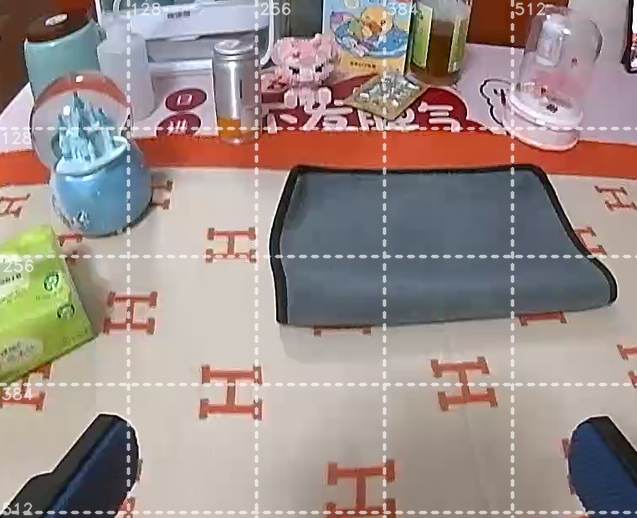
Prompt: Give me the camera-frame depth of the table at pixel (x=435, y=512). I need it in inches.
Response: 11.9

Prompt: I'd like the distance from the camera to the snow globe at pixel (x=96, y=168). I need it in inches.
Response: 16.8

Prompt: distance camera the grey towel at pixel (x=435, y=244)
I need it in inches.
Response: 18.0

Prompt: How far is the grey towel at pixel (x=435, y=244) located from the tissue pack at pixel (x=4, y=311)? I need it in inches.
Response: 14.4

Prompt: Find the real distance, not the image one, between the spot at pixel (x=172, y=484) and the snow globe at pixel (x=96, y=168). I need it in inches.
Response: 10.8

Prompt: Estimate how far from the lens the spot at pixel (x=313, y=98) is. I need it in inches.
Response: 25.0

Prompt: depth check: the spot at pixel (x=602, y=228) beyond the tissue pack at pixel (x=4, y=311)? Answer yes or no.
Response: Yes

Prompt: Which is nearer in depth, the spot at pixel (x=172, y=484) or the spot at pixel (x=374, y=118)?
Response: spot at pixel (x=172, y=484)

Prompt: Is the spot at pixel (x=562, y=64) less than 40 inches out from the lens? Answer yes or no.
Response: Yes

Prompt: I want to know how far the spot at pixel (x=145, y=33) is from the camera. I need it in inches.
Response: 24.1

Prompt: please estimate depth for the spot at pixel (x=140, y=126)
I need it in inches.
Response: 23.9

